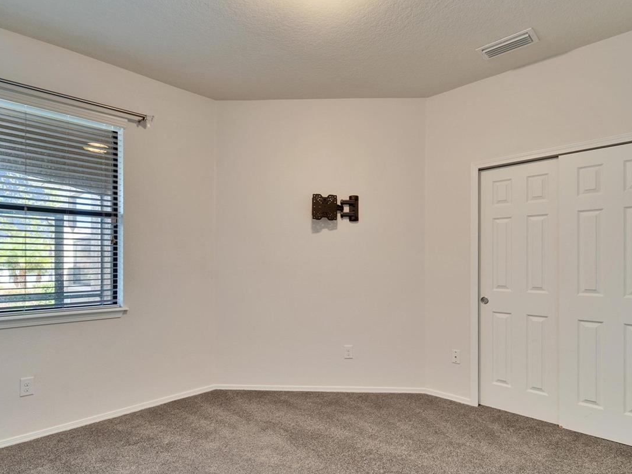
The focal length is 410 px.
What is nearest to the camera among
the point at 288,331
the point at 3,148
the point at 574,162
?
the point at 3,148

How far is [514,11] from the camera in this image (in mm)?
2570

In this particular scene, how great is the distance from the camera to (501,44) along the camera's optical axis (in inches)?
115

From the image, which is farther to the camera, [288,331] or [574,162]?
[288,331]

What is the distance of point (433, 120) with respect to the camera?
12.4ft

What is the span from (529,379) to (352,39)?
278 centimetres

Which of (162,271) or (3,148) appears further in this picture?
(162,271)

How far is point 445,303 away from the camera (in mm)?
3612

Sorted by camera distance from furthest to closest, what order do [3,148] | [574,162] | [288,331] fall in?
[288,331], [574,162], [3,148]

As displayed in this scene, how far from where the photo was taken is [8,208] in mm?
2471

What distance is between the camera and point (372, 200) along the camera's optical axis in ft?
12.4

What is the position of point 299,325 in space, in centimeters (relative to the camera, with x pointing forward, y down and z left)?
(370, 82, 17)

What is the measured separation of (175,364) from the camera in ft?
11.0

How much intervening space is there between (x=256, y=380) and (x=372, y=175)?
7.07 ft

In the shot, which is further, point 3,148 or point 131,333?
point 131,333

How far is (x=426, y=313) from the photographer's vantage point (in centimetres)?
371

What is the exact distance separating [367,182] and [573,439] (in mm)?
2439

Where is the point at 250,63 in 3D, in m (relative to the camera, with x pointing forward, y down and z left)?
(3.08, -1.27, 0.50)

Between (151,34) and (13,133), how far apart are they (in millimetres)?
1093

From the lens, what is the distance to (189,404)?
10.5 ft

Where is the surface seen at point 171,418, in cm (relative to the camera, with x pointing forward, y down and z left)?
(289, 136, 109)

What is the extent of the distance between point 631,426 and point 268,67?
3.47 metres

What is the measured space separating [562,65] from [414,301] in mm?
2065
